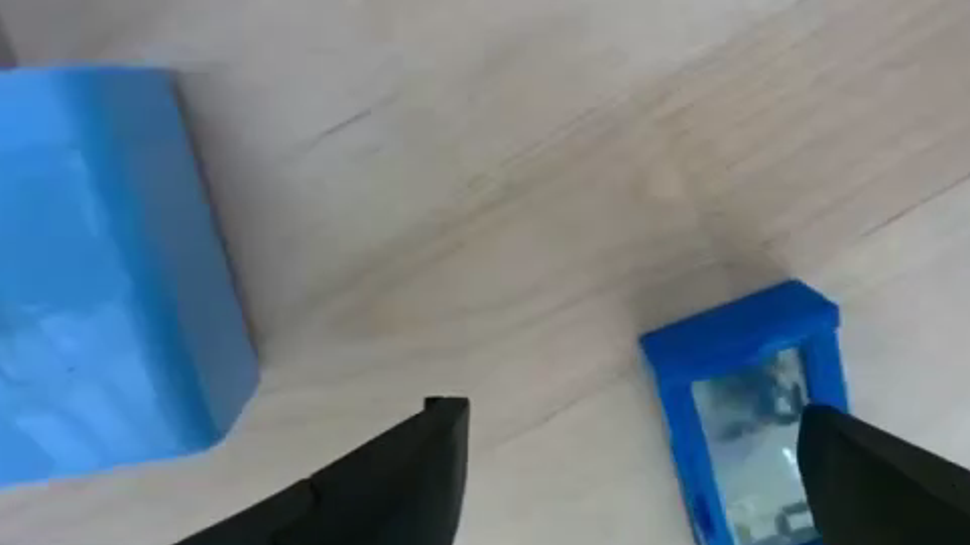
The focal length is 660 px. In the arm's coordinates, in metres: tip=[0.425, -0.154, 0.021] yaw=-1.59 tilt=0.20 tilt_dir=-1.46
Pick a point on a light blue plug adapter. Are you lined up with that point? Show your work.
Light blue plug adapter: at (61, 309)
Where the gripper would land: (596, 369)
Gap right in the picture ≈ -0.079 m
Gap up in the picture ≈ 0.027 m
Picture right, in the arm's axes = (cos(yaw), sin(yaw)) = (cos(-1.59), sin(-1.59)) = (-0.019, -1.000)
Picture up, in the arm's axes = (-sin(yaw), cos(yaw)) = (1.000, -0.019)
Move = gap right × picture right + gap up × picture up = -0.079 × (-0.019, -1.000) + 0.027 × (1.000, -0.019) = (0.029, 0.078) m
Goal = tip + move = (0.425, -0.154) + (0.029, 0.078) = (0.454, -0.076) m
Distance to move = √(0.029² + 0.078²) = 0.083 m
Lined up (within 0.02 m)? 0.083 ≥ 0.02, so no
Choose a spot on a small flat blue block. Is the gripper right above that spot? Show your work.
Small flat blue block: at (747, 475)
Where the gripper would land: (596, 369)
Gap right in the picture ≈ 0.030 m
Gap up in the picture ≈ -0.022 m
Picture right, in the arm's axes = (cos(yaw), sin(yaw)) = (cos(-1.59), sin(-1.59)) = (-0.019, -1.000)
Picture up, in the arm's axes = (-sin(yaw), cos(yaw)) = (1.000, -0.019)
Move = gap right × picture right + gap up × picture up = 0.030 × (-0.019, -1.000) + (-0.022) × (1.000, -0.019) = (-0.023, -0.030) m
Goal = tip + move = (0.425, -0.154) + (-0.023, -0.030) = (0.402, -0.184) m
Distance to move = √((-0.023)² + (-0.030)²) = 0.038 m
Lined up (within 0.02 m)? 0.038 ≥ 0.02, so no
